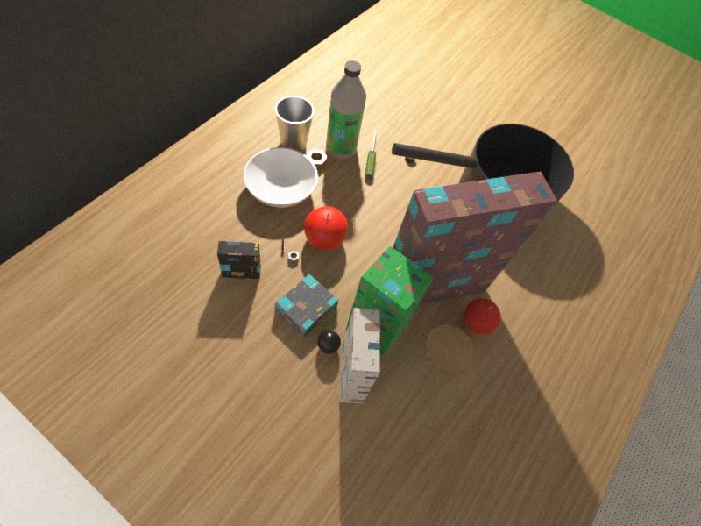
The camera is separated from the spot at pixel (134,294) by 0.837 m.
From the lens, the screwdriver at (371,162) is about 1.028 m away.
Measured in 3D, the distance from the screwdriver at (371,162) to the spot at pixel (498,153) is 0.286 m.
